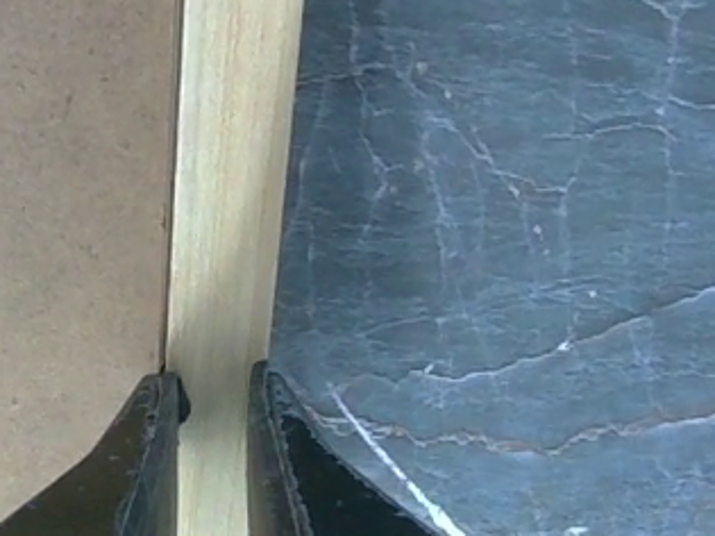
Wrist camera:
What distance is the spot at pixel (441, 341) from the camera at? 6.5 in
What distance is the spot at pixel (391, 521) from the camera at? 3.5 in
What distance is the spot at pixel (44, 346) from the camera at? 6.0 in
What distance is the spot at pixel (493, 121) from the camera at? 6.0 in
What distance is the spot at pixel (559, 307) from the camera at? 6.5 in
